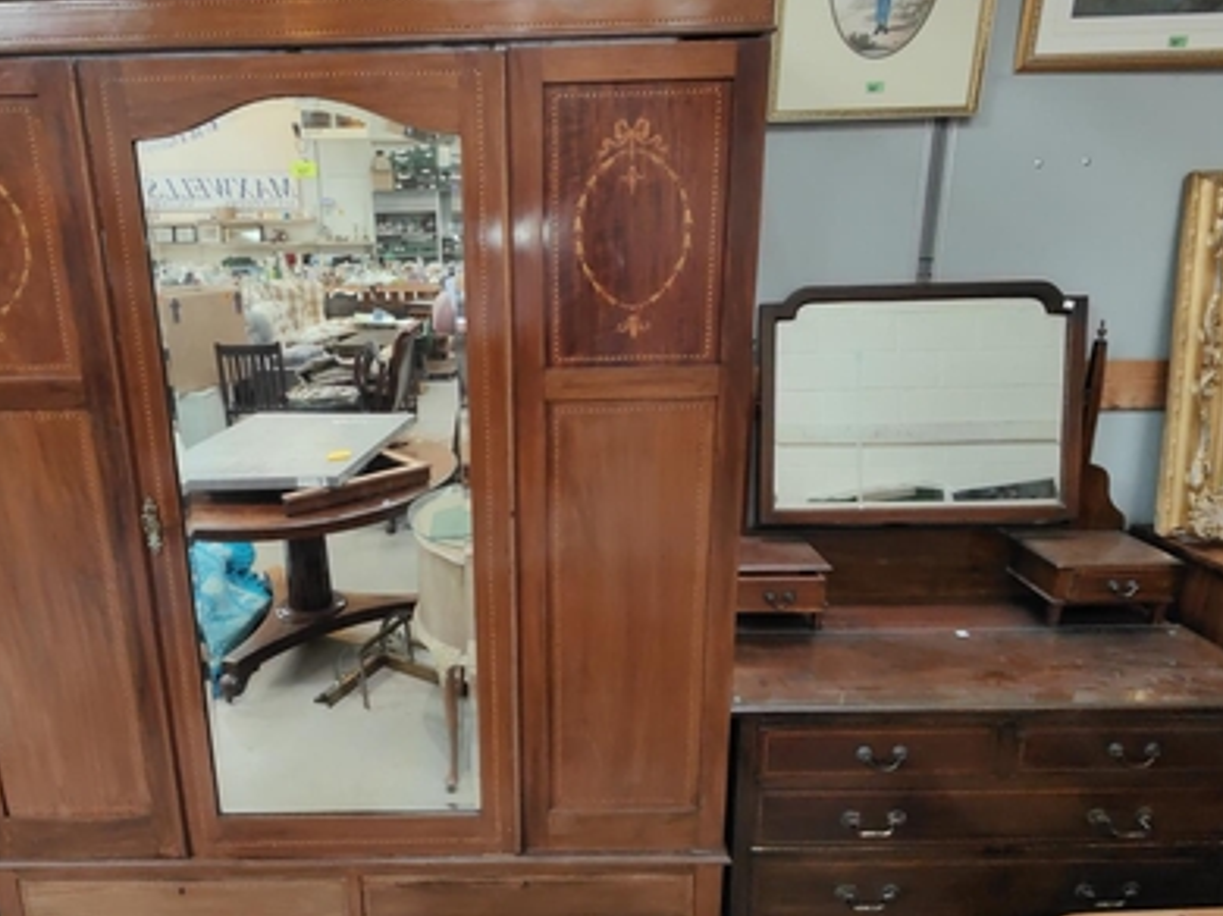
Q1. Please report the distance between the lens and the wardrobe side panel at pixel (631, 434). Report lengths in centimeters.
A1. Its depth is about 171.2 centimeters.

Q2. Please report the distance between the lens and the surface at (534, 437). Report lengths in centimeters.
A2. Its depth is about 171.2 centimeters.

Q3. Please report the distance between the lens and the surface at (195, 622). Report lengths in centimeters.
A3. Its depth is about 183.4 centimeters.

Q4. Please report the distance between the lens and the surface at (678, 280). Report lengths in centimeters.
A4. Its depth is about 164.1 centimeters.

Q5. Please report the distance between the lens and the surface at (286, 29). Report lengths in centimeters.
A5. Its depth is about 156.4 centimeters.

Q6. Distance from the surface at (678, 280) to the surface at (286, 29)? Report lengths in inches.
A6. 29.9 inches or so.

